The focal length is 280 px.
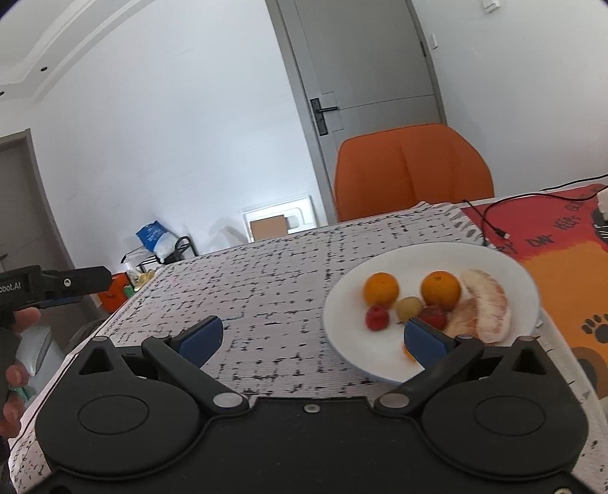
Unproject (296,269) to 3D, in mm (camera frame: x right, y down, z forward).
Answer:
(-25, 28, 445)

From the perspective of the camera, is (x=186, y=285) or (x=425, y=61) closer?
(x=186, y=285)

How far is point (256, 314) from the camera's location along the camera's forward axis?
0.357m

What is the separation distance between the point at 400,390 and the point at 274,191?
1.826m

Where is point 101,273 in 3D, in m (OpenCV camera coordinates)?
(-0.156, 0.016, 0.166)

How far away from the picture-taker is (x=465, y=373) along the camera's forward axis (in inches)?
2.71

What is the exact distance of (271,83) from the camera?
152.0 cm

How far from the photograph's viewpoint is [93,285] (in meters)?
0.159

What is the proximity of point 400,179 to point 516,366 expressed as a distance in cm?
79.4

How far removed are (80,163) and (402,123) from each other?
2.601 metres

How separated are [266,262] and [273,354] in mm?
236

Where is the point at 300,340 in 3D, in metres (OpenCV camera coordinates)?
(-0.014, 0.095, 0.294)

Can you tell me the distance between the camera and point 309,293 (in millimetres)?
370

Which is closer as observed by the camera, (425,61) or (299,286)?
(299,286)

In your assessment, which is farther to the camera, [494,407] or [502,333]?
[502,333]

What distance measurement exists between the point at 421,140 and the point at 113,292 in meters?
2.615

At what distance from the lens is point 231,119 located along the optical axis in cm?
163.5

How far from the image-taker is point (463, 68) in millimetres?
1036

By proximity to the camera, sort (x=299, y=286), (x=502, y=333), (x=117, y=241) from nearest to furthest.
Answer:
(x=502, y=333), (x=299, y=286), (x=117, y=241)

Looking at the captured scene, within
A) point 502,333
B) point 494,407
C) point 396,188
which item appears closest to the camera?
point 494,407

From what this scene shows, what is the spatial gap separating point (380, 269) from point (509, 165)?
107.4cm

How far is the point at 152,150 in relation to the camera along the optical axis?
1.746m

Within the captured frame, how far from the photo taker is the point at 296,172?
1.753 meters
